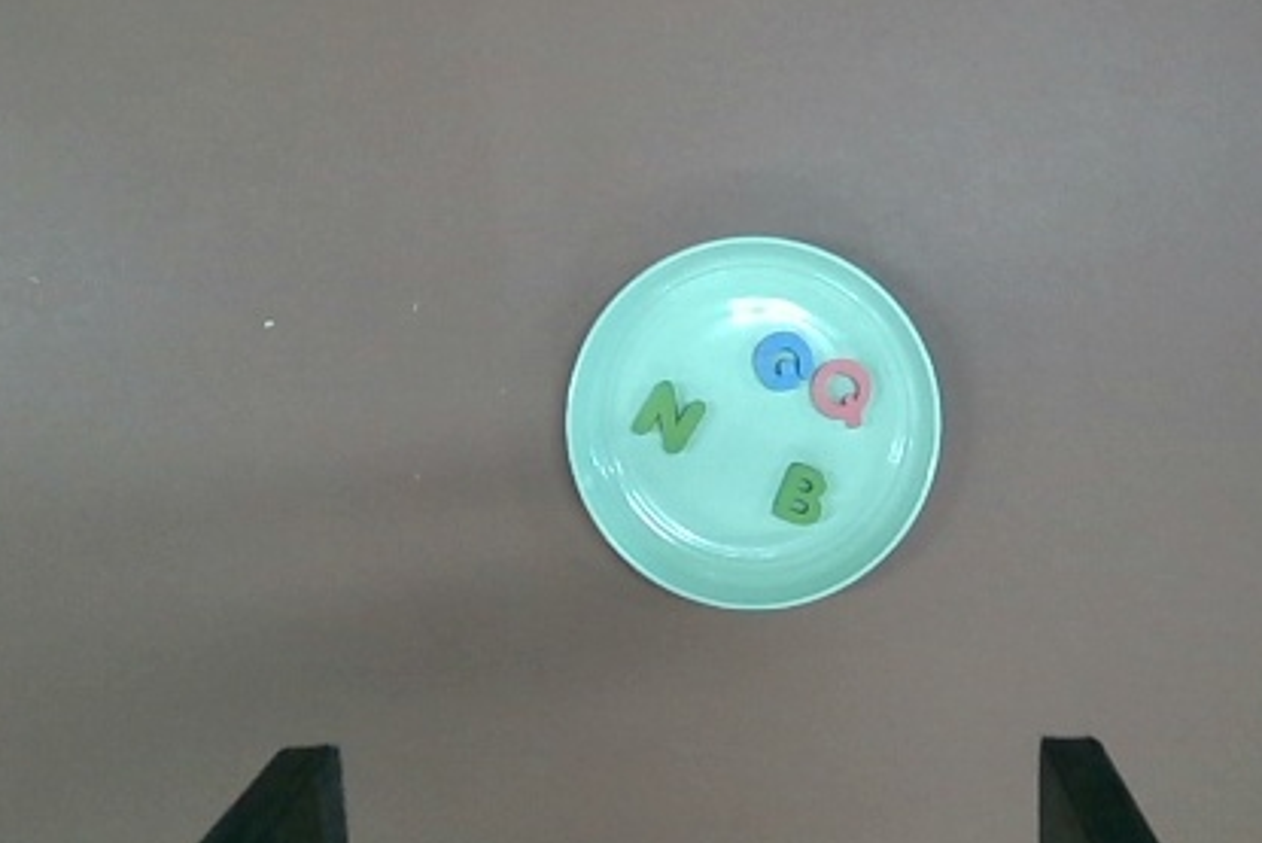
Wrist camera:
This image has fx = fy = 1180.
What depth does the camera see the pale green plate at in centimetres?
63.4
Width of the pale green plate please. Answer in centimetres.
19.8
